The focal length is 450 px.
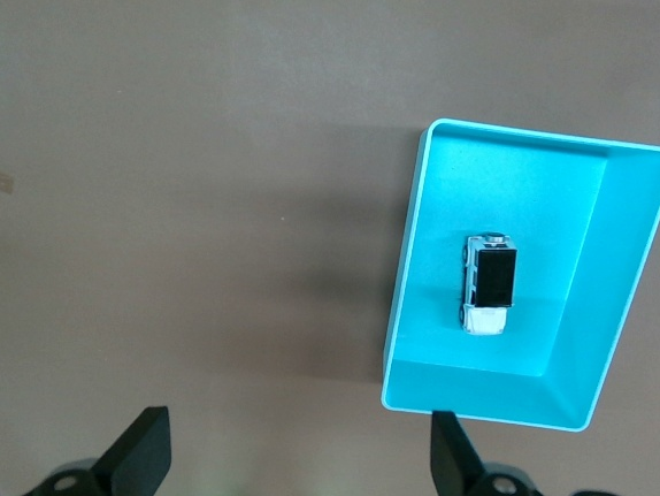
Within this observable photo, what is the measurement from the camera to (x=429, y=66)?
495 mm

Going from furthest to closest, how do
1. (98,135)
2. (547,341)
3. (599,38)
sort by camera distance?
(547,341)
(98,135)
(599,38)

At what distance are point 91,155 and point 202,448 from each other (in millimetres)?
432

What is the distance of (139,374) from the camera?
2.025 ft

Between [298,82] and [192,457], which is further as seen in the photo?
[192,457]

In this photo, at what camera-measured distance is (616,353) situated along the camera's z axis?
0.578m

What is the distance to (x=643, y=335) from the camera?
568 millimetres

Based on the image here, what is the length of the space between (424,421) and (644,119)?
464mm

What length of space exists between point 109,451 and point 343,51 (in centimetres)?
47.0

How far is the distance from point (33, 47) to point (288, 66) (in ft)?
0.951

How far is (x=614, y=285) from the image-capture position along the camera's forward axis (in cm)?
47.4

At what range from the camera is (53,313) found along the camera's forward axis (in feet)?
1.961

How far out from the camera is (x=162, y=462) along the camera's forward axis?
5.65 inches

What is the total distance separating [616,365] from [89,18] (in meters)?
0.773

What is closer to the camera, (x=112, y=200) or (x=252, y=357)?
(x=112, y=200)

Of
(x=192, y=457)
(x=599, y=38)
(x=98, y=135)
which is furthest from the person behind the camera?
(x=192, y=457)

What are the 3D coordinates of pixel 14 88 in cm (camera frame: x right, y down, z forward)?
(-36.8, -18.6, 52.2)

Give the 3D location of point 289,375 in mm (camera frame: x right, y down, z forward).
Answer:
(-56, 175, 607)

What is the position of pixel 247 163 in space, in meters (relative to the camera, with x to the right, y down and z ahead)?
(-0.098, -0.100, 0.533)

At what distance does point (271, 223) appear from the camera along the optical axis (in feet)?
1.809

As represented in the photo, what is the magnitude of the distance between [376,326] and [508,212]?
0.218 metres

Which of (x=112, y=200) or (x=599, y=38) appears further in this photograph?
(x=112, y=200)

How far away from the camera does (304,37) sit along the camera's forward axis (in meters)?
0.493
